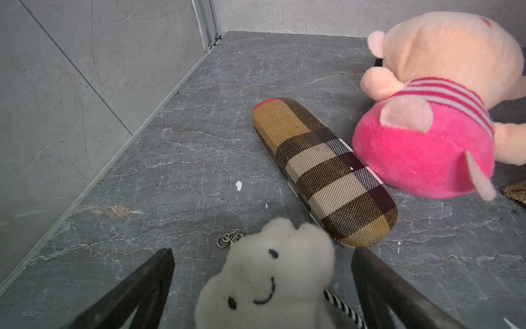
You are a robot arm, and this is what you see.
1. To back away from the pink plush doll, should the gripper move toward the left or right side of the image?
left
2. Which direction, right or left as seen by the camera, moves the white plush horizontally farther from the pink plush doll?
left
3. In a NumPy image array indexed as img[row, col] with row 0 at the top, is the row index of the pink plush doll smaller than that of the white plush?
yes
4. To bring the plaid case @ (x=346, y=198) to the middle of the view, should the viewport pan left or right?
right
